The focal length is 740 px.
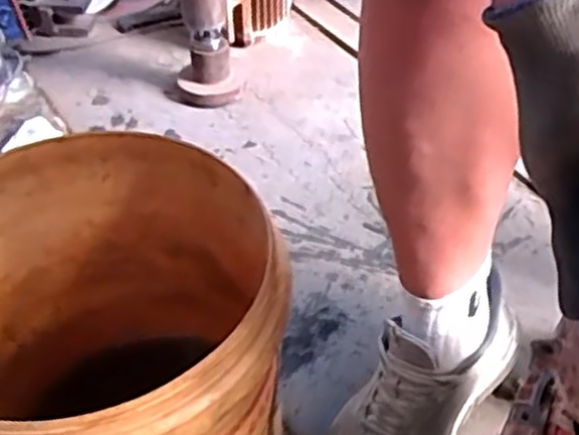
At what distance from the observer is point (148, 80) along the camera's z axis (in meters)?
1.38

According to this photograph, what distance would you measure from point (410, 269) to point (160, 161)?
234 millimetres

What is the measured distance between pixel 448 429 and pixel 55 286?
0.41 m

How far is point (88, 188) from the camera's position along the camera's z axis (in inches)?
26.23

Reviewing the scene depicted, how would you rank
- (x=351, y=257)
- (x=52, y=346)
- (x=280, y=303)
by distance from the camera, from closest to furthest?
(x=280, y=303), (x=52, y=346), (x=351, y=257)

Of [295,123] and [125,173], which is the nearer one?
[125,173]

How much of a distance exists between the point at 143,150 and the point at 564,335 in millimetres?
383

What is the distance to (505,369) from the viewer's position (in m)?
0.78

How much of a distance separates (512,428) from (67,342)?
450 millimetres

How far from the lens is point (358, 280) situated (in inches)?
37.58

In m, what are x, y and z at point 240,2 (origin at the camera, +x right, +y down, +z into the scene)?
(-0.086, -0.382, 1.380)

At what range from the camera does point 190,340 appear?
0.76 metres

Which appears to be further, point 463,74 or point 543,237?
point 543,237

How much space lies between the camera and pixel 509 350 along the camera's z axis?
2.557 ft

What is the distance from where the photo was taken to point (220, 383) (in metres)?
0.47

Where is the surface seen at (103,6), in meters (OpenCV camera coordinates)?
(-0.374, -0.419, 1.558)

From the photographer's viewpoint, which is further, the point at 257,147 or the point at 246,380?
the point at 257,147

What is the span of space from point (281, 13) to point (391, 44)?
1.03 m

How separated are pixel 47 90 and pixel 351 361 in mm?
815

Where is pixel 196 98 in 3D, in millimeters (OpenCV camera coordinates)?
(-161, -204, 1322)

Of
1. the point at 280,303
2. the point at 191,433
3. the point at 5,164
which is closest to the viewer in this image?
the point at 191,433

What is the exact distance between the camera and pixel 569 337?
1.328 feet

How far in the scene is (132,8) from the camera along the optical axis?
1583 millimetres
